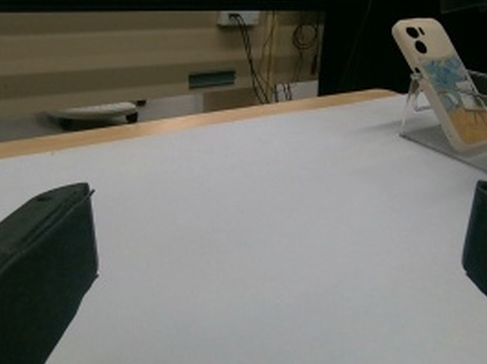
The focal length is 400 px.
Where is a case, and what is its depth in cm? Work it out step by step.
Position in the image: (442, 83)
Edge pixels: (412, 20), (479, 146)
Size in pixels = sqrt((479 - 412)^2 + (146 - 20)^2) = 143 px
Real size: about 16.4 cm
Distance = focal length * real size / size in pixels = 400 * 16.4 / 143 = 45.9 cm
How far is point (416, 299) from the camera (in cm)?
23.3
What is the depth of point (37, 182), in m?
0.33
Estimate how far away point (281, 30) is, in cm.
169.7
